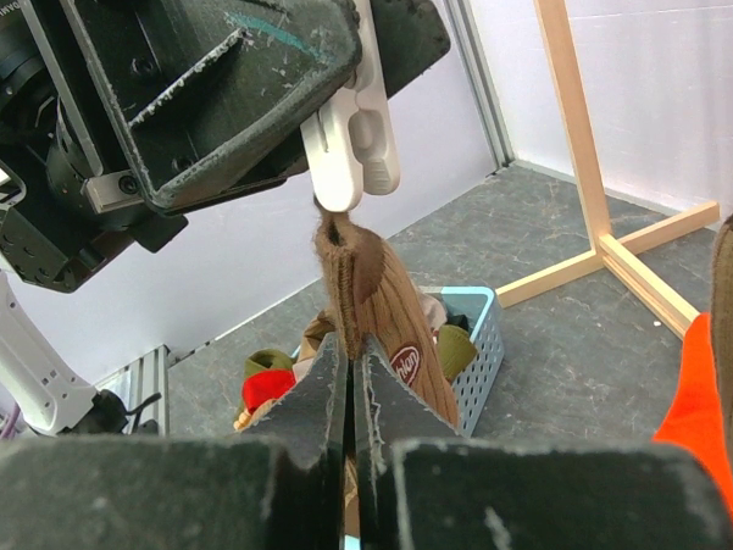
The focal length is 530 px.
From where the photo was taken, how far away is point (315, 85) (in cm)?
11.5

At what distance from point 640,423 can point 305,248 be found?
643 mm

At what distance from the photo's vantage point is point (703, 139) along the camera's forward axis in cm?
59.8

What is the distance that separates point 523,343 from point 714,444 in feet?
0.733

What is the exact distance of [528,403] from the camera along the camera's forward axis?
0.521 m

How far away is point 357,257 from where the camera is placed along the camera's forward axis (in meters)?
0.117

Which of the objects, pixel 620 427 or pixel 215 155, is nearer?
pixel 215 155

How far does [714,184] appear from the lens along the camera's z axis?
0.615m

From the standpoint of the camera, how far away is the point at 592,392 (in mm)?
500

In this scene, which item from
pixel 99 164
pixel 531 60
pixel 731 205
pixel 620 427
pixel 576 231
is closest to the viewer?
pixel 99 164

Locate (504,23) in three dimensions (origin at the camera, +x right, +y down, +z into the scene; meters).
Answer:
(0.212, -0.387, 0.816)

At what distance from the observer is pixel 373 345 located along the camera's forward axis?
127 mm

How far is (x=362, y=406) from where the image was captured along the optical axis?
9.1cm

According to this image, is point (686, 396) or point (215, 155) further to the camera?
point (686, 396)

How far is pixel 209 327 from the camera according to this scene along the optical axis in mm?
964

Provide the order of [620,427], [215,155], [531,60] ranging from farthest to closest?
[531,60] > [620,427] > [215,155]

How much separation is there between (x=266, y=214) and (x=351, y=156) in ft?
2.668

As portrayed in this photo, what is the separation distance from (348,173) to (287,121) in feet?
0.061

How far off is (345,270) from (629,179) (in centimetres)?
73.9

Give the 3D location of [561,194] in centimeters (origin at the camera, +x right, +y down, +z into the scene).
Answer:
(29.6, -12.2, 80.5)

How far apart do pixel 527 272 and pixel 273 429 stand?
0.650 metres

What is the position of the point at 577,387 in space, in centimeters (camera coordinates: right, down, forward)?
(20.4, 10.9, 51.2)

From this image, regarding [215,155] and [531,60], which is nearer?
[215,155]
